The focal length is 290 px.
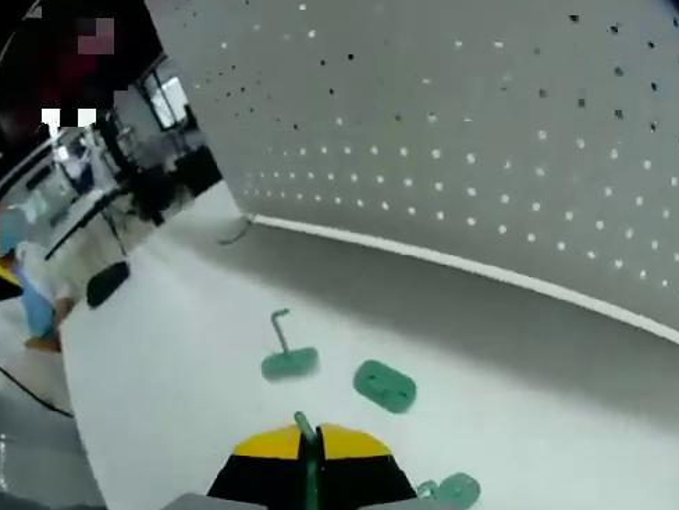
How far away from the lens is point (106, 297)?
0.370 metres

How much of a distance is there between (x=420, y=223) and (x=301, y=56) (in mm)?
172

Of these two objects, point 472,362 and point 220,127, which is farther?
point 220,127

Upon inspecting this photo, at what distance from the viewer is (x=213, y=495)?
0.048m

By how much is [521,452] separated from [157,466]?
260 millimetres

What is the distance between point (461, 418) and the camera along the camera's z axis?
0.497 feet

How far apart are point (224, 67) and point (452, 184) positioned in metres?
0.244

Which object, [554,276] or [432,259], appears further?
[432,259]

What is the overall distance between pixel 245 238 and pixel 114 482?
1.081 feet

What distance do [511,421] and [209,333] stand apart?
266 millimetres

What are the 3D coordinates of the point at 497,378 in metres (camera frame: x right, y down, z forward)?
(0.108, 0.078, 0.165)

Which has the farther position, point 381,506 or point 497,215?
point 497,215

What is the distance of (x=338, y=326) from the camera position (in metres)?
0.233

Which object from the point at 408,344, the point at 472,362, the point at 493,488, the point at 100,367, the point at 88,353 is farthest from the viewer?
the point at 88,353

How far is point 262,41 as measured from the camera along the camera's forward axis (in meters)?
0.200

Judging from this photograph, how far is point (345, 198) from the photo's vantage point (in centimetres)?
28.1

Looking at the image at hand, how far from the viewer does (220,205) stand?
0.503 m

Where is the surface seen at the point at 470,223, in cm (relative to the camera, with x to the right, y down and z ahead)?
(10.4, -2.7, 21.7)

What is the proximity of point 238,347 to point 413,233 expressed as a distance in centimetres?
18.6

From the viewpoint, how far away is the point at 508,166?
169 mm

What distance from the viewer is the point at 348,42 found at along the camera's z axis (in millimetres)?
171

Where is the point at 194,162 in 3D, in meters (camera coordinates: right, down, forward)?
(-1.268, -0.862, 2.320)

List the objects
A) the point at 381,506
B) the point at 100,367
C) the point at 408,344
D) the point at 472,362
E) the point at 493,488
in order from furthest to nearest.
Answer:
the point at 100,367
the point at 408,344
the point at 472,362
the point at 493,488
the point at 381,506
